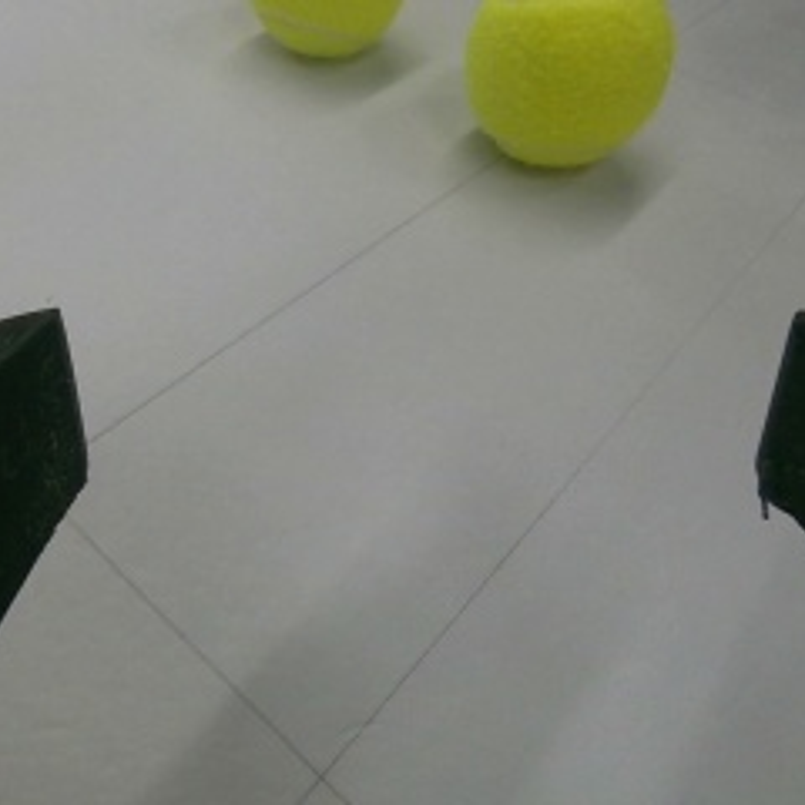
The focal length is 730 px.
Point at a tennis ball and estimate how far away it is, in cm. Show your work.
Location: (565, 58)
Endpoints: (467, 83), (665, 83)
Span in the image = 665 − 467 = 198 px
Real span ≈ 6.1 cm
Distance = focal length × real span / span in the image = 730 × 6.1 / 198 = 22.5 cm
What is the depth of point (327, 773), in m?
0.13
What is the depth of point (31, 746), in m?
0.13
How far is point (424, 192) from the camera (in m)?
0.25
